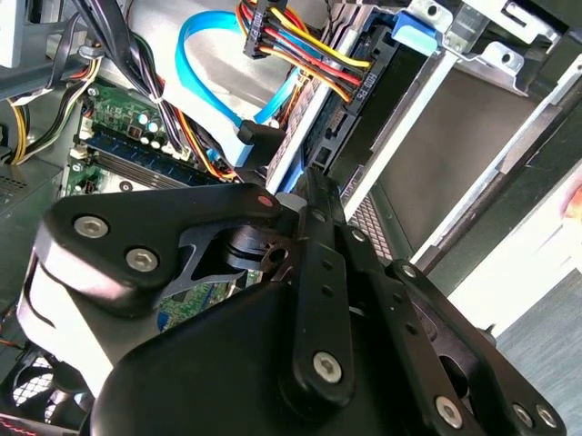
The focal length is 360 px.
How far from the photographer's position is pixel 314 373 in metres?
0.06

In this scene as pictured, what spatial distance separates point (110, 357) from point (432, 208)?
199 millimetres

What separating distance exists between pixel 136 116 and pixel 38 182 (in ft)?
0.34

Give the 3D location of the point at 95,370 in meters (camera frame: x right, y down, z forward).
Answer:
(-0.036, 0.029, 0.066)

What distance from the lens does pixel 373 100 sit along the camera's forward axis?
15.4cm

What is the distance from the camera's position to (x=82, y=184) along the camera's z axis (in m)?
0.32

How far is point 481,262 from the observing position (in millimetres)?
172

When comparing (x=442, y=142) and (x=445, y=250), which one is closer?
(x=445, y=250)

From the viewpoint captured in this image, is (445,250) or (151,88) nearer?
(445,250)

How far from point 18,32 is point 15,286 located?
0.28 meters

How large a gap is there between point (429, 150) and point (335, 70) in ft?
0.44

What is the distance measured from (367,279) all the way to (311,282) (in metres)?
0.02

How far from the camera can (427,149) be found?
25.2 centimetres

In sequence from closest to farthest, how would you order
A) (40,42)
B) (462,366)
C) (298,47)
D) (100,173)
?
(462,366)
(298,47)
(40,42)
(100,173)

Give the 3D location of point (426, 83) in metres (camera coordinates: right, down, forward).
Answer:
(0.057, -0.056, 0.149)

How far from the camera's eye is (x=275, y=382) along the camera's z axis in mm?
64

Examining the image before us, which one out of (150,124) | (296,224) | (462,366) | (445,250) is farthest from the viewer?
(150,124)

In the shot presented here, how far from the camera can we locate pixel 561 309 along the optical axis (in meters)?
1.60

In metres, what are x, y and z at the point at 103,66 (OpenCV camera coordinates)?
(-0.147, -0.117, 0.280)

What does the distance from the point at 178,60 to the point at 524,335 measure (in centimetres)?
204.4

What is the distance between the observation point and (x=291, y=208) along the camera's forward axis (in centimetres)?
12.8

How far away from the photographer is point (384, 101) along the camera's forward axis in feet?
0.51

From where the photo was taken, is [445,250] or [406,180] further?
[406,180]
